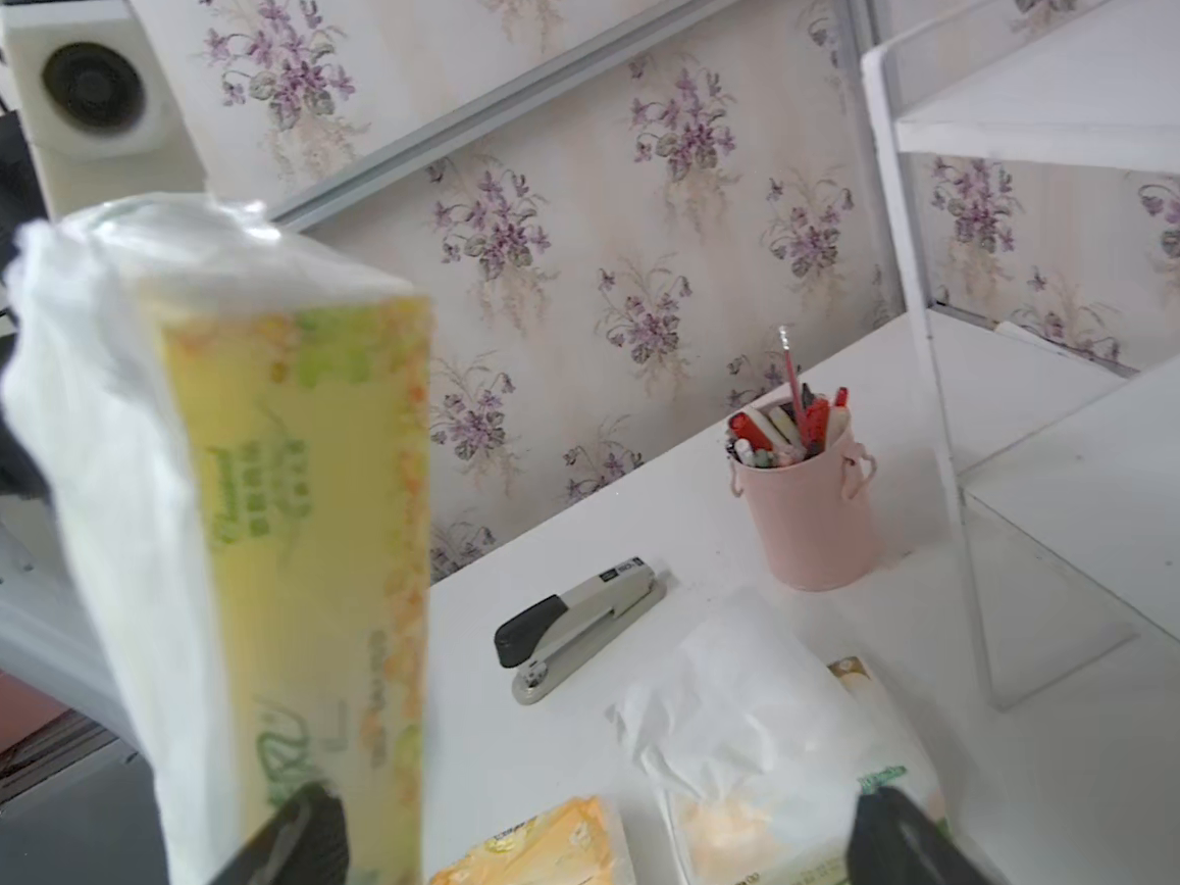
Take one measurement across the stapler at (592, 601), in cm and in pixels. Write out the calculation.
Actual size ≈ 13.7 cm
Edge pixels: (514, 668), (642, 560)
Size in pixels = sqrt((642 - 514)^2 + (668 - 560)^2) = 167 px
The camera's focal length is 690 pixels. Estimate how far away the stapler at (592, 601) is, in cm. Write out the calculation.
Depth = focal length * actual size / size in pixels = 690 * 13.7 / 167 = 56.6 cm
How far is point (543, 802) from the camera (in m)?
0.495
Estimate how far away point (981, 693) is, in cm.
42.9
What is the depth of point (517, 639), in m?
0.565
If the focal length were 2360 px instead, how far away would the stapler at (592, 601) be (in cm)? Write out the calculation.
Depth = focal length * actual size / size in pixels = 2360 * 13.7 / 167 = 193.6 cm
